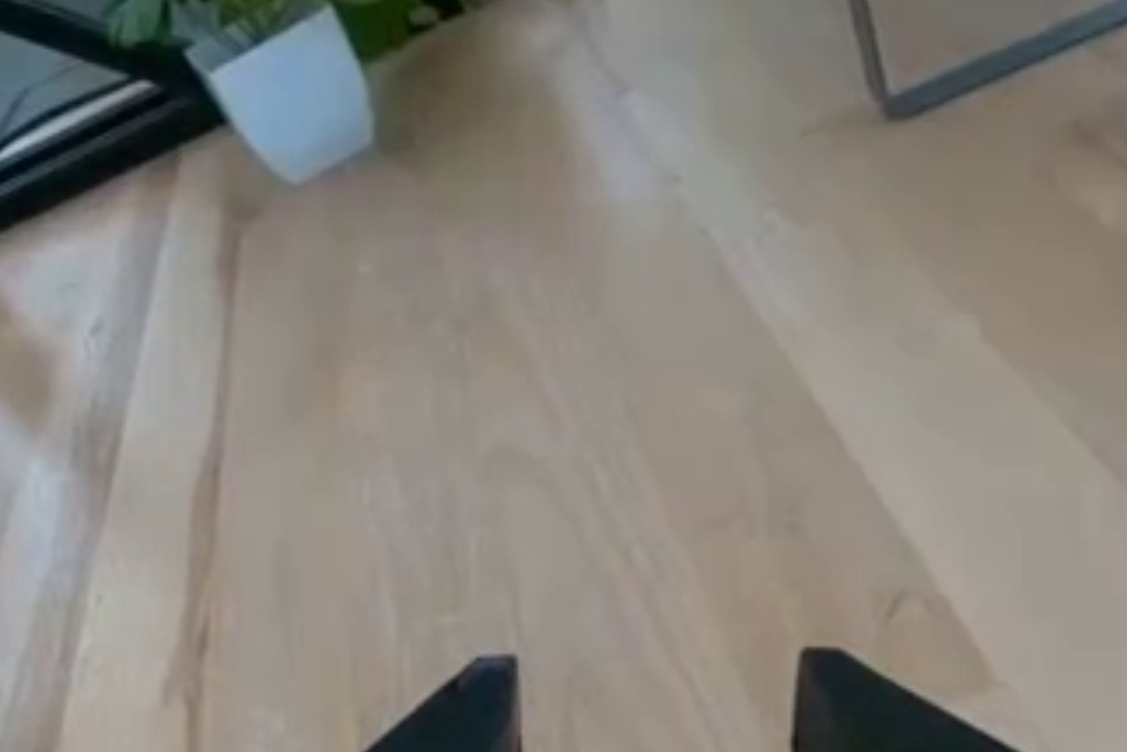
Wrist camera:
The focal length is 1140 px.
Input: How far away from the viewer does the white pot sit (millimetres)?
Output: 527
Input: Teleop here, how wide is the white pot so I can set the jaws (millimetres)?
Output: 64
